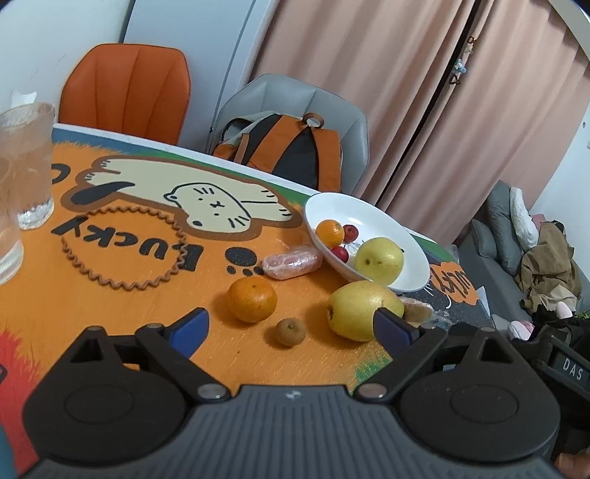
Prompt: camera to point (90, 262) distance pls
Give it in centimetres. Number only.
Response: 21.5

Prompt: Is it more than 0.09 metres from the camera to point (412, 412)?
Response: no

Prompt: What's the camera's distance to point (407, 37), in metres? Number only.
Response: 1.072

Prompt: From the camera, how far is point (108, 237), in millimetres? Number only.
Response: 248

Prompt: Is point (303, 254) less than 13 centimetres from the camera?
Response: no

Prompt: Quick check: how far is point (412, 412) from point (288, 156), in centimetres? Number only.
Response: 70.3

